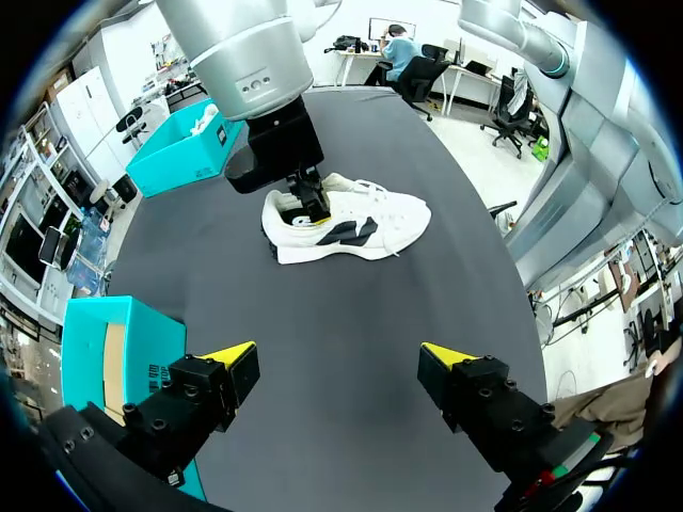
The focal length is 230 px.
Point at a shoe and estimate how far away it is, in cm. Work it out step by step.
Pixel: (374, 223)
Edge pixels: (344, 179), (348, 253)
Size in pixels = sqrt((348 - 344)^2 + (253 - 179)^2) = 74 px
Real size ≈ 12.1 cm
Distance = focal length * real size / size in pixels = 230 * 12.1 / 74 = 37.6 cm
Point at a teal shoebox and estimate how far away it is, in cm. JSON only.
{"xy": [174, 159], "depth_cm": 42.6}
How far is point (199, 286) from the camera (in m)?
0.359
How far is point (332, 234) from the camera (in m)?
0.338
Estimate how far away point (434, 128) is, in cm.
206.5
